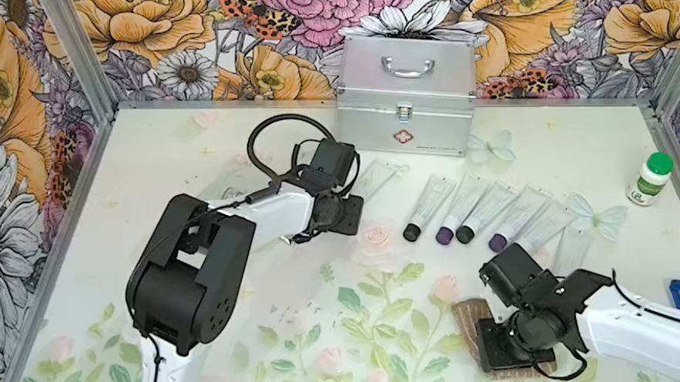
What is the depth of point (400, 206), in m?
1.07
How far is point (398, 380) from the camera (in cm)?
87.4
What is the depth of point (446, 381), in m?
0.87
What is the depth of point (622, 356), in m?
0.59
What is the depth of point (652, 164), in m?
1.02
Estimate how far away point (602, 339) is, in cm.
59.6
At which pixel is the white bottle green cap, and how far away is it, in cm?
(645, 189), 103.4 cm
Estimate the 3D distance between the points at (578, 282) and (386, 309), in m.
0.37
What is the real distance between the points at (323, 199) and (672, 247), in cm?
64.5
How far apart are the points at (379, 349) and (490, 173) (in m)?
0.42
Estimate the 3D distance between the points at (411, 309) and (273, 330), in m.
0.22
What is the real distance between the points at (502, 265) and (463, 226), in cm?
30.3
